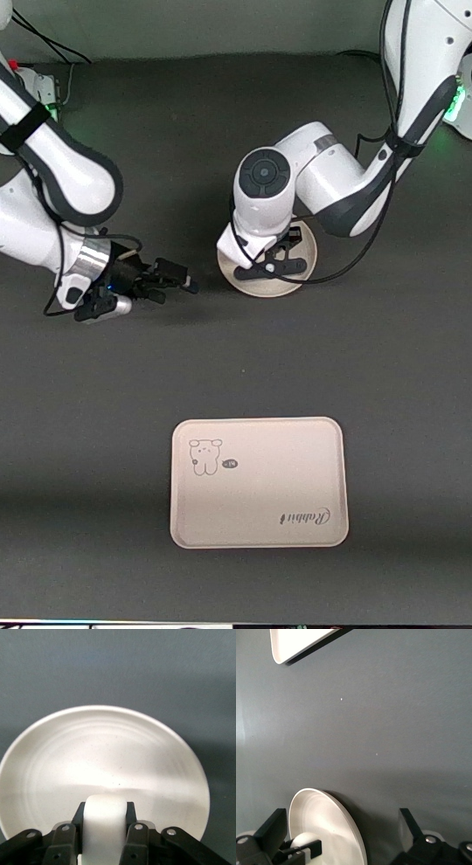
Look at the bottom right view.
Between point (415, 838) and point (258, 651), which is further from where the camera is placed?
point (258, 651)

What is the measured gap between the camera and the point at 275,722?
42.9 cm

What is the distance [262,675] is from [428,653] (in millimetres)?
397

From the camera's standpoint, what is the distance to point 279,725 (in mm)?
418

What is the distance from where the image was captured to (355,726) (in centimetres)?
27.2

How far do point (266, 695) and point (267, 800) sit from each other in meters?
0.273

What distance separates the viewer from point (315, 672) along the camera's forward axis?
31.8 cm

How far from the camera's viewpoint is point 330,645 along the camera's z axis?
28.8cm

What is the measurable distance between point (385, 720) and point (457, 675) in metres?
0.089

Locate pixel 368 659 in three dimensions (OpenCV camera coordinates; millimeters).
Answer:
(19, -113, 246)

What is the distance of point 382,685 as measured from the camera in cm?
23.6

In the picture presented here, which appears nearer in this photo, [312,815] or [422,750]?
[422,750]

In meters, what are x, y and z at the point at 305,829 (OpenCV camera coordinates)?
(-0.096, 0.166, 0.378)

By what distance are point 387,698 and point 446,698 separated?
0.227 feet

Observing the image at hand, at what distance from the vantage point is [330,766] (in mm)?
319

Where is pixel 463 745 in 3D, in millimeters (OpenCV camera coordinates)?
(106, -1, 185)

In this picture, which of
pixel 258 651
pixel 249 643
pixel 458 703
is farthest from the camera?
pixel 249 643

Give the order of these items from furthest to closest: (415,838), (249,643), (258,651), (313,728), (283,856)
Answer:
(249,643) > (258,651) > (313,728) > (283,856) > (415,838)

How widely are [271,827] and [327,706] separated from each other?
0.719ft

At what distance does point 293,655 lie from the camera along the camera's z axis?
1.092ft

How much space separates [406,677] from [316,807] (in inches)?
10.34

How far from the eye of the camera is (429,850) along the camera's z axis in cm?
9.6

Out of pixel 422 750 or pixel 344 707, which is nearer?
pixel 422 750
